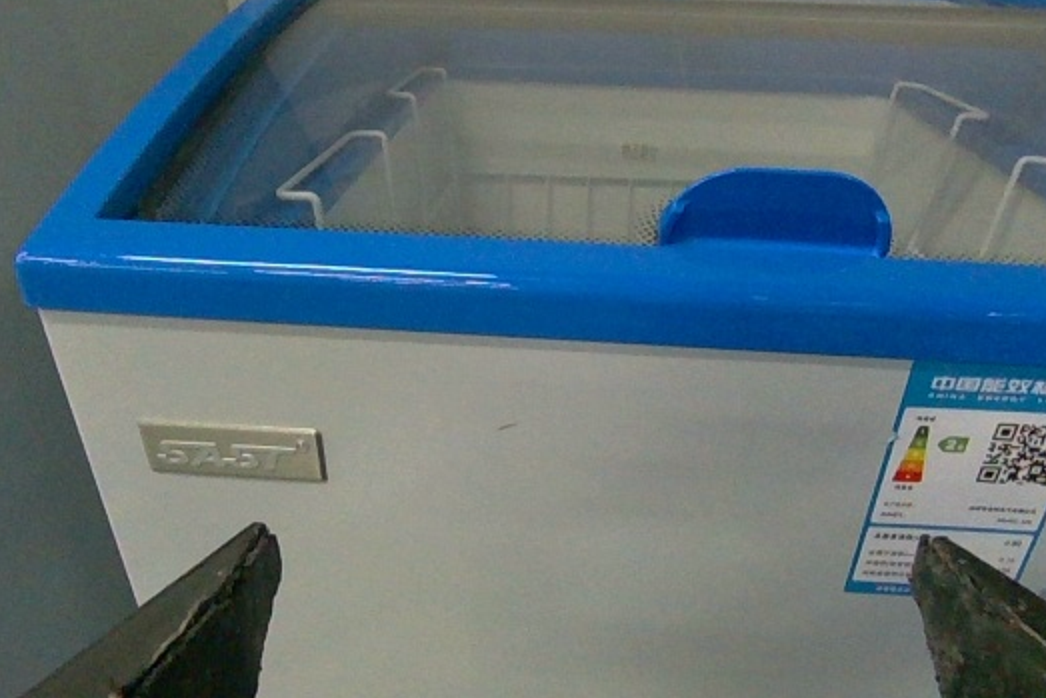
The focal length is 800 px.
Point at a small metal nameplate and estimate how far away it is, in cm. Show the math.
Location: (179, 449)
Opposite edges: (144, 448), (323, 455)
Size in the image = sqrt((323 - 144)**2 + (455 - 448)**2) = 179 px
Physical size ~ 6.9 cm
Distance = focal length * physical size / size in the image = 800 * 6.9 / 179 = 30.8 cm
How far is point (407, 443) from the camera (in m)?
0.286
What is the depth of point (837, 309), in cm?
24.5
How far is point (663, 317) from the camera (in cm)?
25.1
